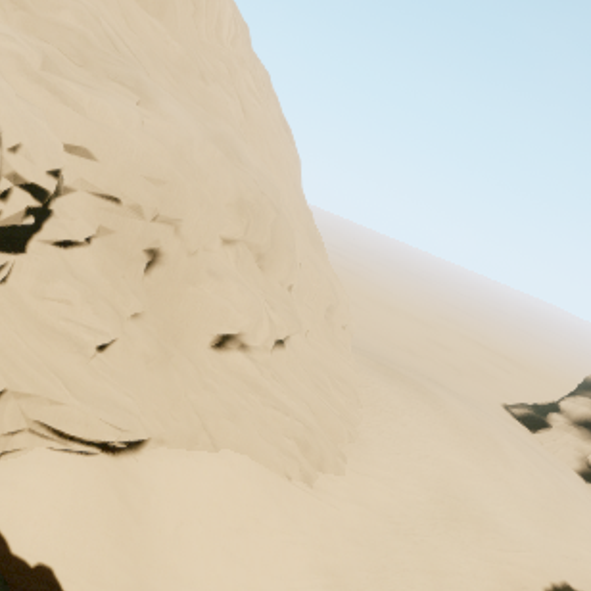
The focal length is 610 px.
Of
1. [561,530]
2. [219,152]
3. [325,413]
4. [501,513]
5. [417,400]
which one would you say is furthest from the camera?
[417,400]

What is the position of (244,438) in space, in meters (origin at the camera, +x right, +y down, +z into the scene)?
(-2.12, 5.87, 24.61)

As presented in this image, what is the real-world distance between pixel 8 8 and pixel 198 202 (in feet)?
27.2

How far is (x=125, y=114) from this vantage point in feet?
65.8

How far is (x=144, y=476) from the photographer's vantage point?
20.5 m

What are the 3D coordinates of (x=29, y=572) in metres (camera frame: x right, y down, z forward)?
(-7.40, 7.71, 15.16)

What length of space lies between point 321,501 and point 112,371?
530 inches

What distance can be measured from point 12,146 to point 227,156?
1207 centimetres

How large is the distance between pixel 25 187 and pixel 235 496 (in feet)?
46.0

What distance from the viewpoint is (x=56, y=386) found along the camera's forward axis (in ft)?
55.3

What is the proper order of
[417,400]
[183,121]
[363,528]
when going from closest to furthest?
[183,121]
[363,528]
[417,400]

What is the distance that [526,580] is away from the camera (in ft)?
112

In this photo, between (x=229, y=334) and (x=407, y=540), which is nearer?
(x=229, y=334)

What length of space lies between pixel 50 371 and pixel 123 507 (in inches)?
215

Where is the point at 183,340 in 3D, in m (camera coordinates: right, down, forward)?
(-4.41, 1.77, 23.49)

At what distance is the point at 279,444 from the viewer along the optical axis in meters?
26.8

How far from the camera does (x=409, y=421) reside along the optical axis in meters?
42.8

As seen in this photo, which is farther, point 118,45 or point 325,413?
point 325,413

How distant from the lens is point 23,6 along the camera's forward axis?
65.2 ft

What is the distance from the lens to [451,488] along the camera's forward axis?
37.6m

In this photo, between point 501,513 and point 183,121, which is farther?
point 501,513

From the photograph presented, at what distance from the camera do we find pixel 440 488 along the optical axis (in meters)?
36.7

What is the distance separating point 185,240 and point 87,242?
4.32m
